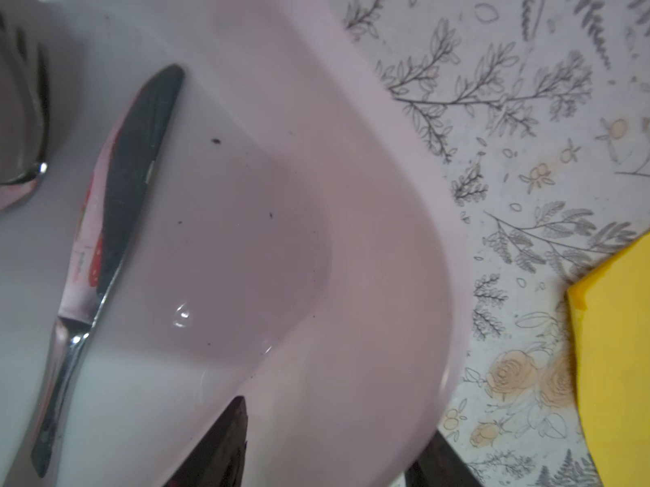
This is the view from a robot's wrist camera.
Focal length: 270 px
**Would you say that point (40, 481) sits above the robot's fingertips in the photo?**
No.

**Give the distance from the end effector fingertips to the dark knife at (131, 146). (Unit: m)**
0.109m.

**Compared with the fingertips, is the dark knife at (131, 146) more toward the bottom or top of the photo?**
Top.

